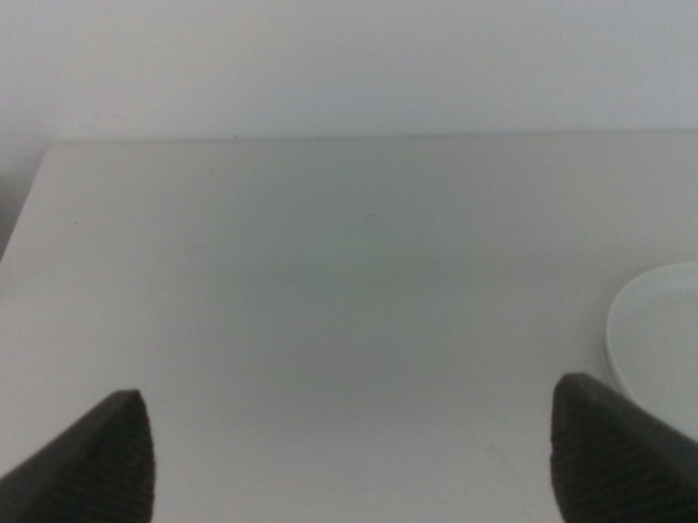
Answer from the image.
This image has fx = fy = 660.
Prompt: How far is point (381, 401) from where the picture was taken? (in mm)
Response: ~424 mm

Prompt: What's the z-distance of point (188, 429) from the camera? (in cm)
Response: ~40.1 cm

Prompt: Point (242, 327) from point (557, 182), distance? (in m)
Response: ~0.333 m

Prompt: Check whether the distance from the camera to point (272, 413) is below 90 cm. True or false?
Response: True

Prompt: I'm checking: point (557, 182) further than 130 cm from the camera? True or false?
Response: False

